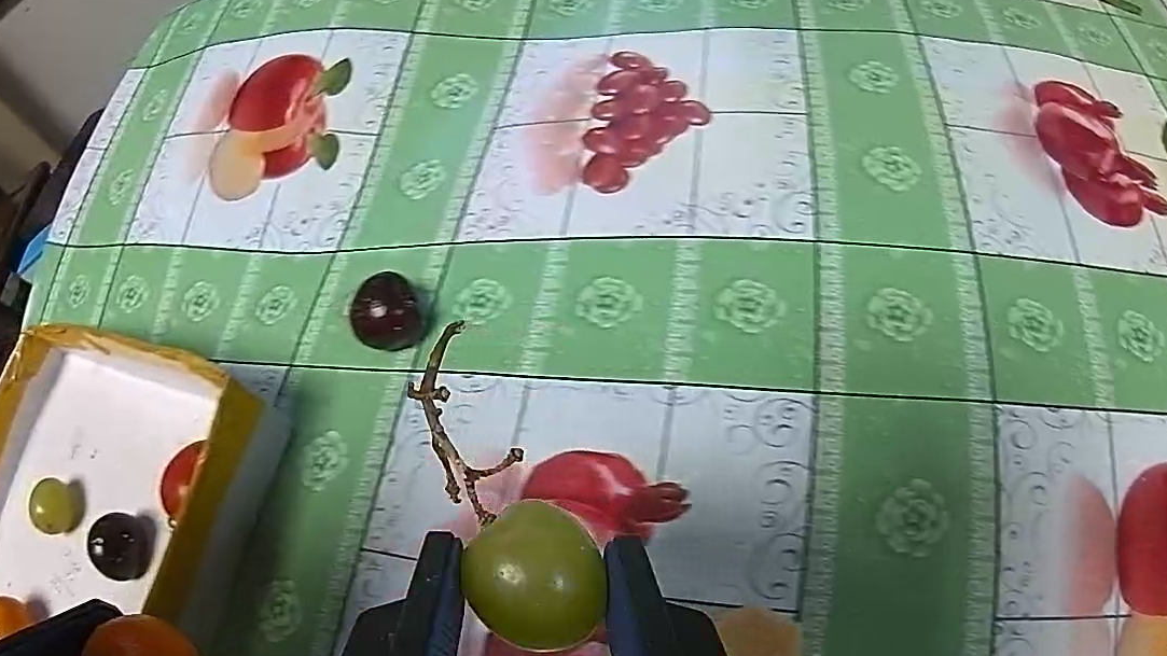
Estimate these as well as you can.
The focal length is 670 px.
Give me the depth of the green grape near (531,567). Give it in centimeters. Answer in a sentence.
From the lens, the green grape near (531,567) is about 11.3 cm away.
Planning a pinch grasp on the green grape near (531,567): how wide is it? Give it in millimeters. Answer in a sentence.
The width of the green grape near (531,567) is 25 mm.
